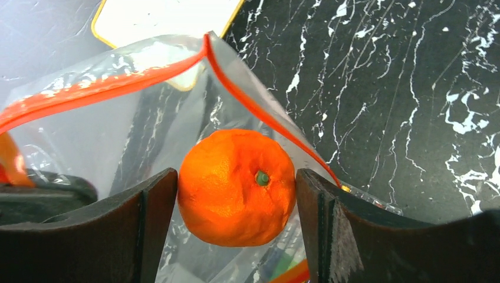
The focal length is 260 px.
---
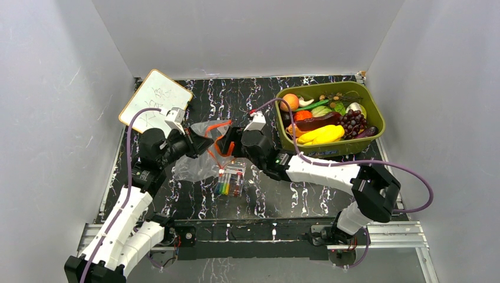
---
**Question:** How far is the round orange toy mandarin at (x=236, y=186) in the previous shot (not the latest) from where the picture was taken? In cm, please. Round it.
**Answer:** 12 centimetres

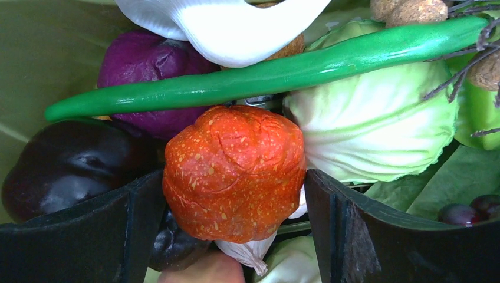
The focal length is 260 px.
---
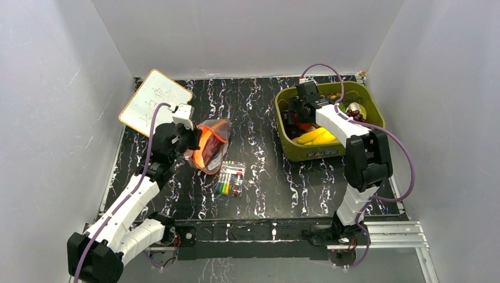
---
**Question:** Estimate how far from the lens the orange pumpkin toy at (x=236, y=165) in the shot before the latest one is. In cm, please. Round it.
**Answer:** 11 centimetres

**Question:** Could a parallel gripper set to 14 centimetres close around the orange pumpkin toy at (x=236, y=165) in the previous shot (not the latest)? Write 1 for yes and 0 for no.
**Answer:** 1

